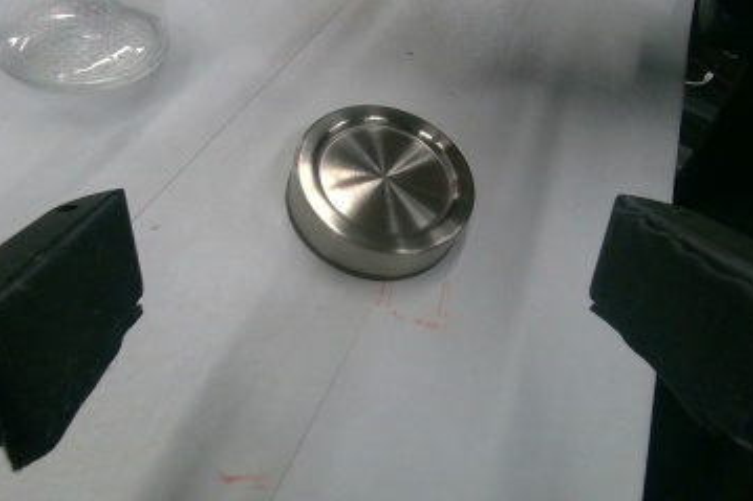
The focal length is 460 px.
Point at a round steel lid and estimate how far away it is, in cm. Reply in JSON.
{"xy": [378, 195], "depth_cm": 17.0}
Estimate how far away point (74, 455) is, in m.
0.127
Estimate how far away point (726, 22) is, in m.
0.294
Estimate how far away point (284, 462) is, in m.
0.137
